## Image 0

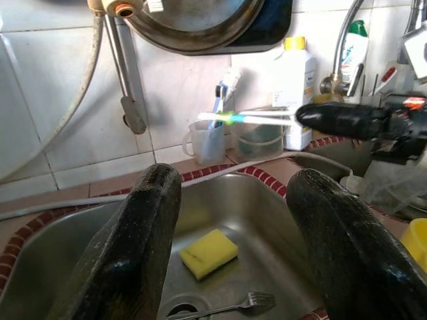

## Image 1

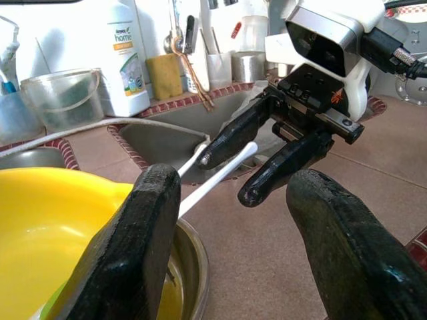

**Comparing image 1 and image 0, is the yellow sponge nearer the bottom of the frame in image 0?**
yes

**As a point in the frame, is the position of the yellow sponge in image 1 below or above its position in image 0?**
above

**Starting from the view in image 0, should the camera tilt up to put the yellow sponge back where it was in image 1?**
no

